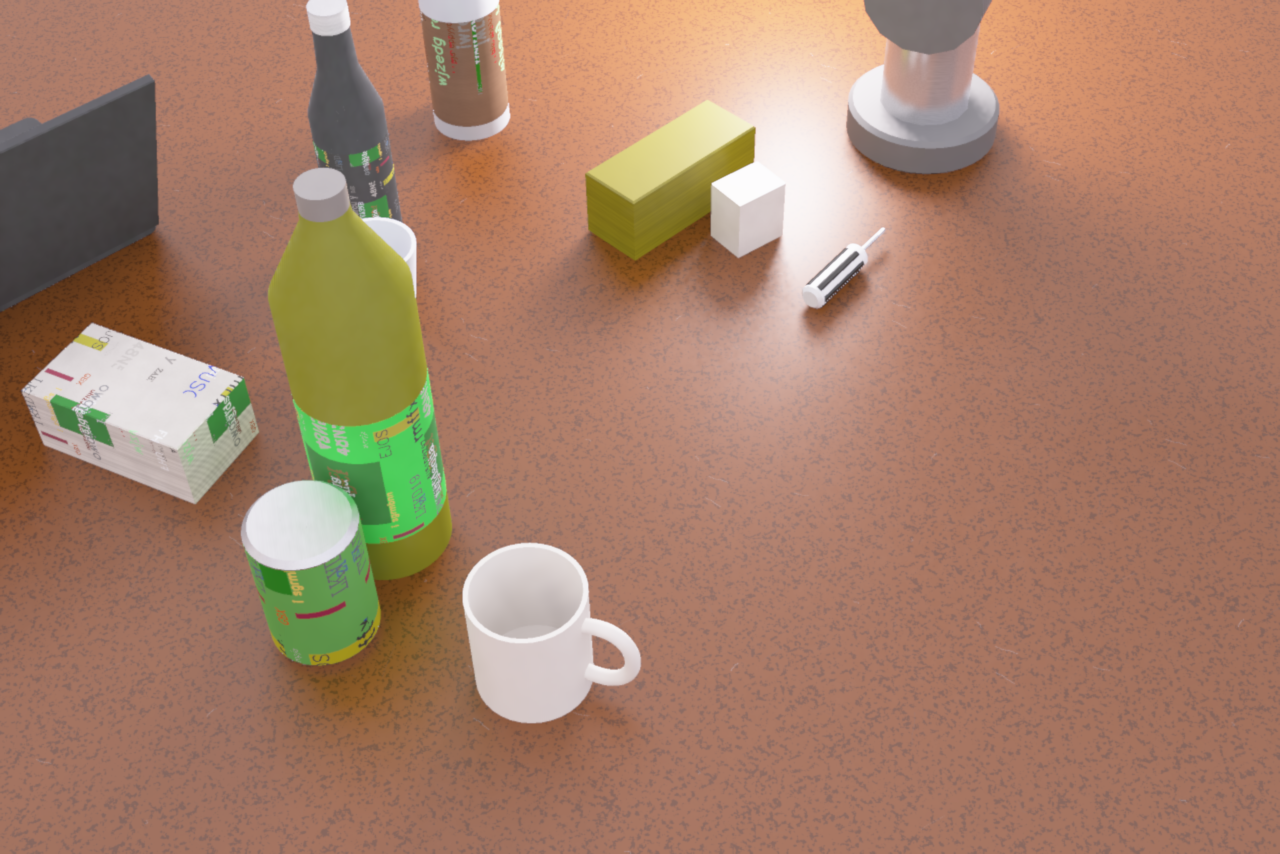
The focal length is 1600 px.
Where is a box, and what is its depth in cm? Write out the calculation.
Position in the image: (142, 412)
Edges: (41, 371), (242, 450)
Size in pixels = sqrt((242 - 41)**2 + (450 - 371)**2) = 216 px
Physical size ~ 15.6 cm
Distance from the camera = focal length * physical size / size in pixels = 1600 * 15.6 / 216 = 115.6 cm
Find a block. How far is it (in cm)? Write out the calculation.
Position in the image: (666, 178)
Edges: (589, 229), (754, 126)
Size in pixels = sqrt((754 - 589)**2 + (229 - 126)**2) = 195 px
Physical size ~ 16.5 cm
Distance from the camera = focal length * physical size / size in pixels = 1600 * 16.5 / 195 = 135.4 cm
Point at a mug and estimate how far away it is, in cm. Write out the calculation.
Position in the image: (530, 609)
Edges: (498, 550), (576, 706)
Size in pixels = sqrt((576 - 498)**2 + (706 - 550)**2) = 174 px
Physical size ~ 11.3 cm
Distance from the camera = focal length * physical size / size in pixels = 1600 * 11.3 / 174 = 103.9 cm
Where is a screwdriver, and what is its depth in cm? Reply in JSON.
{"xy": [836, 273], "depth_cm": 129.6}
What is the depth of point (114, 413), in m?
1.149
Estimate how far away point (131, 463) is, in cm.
116.7
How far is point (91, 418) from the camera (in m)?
1.149
